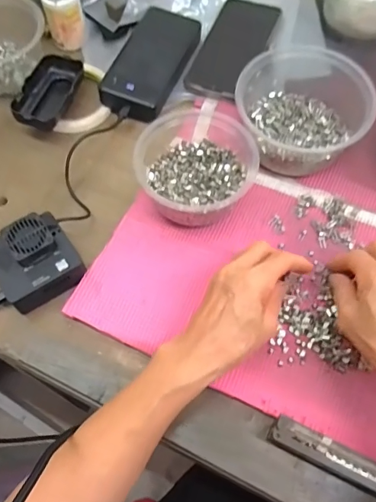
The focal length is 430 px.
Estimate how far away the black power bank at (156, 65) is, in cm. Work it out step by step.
Edges: (175, 13), (117, 114)
Real size ≈ 13.9 cm
Size in pixels = √((175 − 117)² + (114 − 13)²) = 116 px
Distance = focal length × real size / size in pixels = 430 × 13.9 / 116 = 51.5 cm
